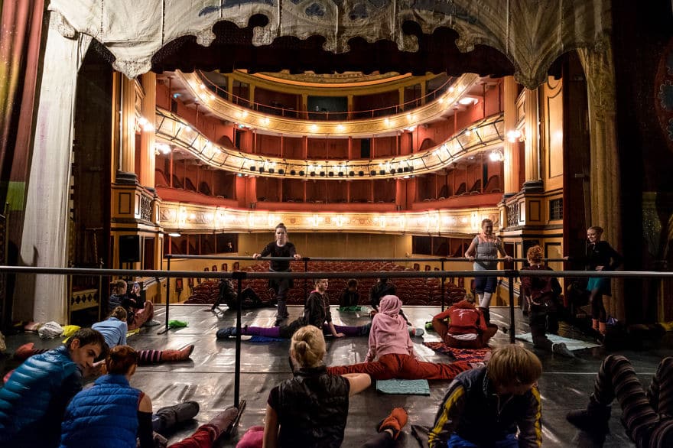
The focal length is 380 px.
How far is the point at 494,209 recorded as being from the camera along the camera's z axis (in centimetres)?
1409

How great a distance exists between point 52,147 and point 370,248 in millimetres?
21672

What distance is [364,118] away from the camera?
2697 centimetres

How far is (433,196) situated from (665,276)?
21891 millimetres

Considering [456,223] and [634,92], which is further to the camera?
[456,223]

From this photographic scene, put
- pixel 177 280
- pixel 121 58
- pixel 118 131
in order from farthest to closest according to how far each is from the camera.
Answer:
pixel 177 280 → pixel 118 131 → pixel 121 58

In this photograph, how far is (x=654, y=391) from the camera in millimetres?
2320

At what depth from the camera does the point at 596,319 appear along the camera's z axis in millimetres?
4879

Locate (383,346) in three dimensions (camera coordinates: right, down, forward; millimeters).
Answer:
(444, 1160, 3605)

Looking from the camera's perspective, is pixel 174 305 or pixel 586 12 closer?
pixel 586 12

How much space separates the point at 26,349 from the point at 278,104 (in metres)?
24.9

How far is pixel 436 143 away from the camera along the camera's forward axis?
23531 millimetres

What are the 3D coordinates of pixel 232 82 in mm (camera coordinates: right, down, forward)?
(-6608, -8981, 24156)

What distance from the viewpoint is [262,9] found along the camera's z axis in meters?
4.82

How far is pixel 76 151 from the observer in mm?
6766

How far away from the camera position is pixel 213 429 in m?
2.43

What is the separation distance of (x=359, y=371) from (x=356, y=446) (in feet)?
3.30

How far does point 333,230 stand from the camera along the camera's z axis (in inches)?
936

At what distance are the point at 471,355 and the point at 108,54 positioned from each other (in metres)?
6.04

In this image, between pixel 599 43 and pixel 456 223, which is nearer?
pixel 599 43

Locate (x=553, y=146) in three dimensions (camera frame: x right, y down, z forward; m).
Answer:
(4.85, -1.74, 8.54)

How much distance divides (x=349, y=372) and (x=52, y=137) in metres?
4.72

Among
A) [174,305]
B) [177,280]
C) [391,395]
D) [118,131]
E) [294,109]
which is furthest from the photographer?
[294,109]
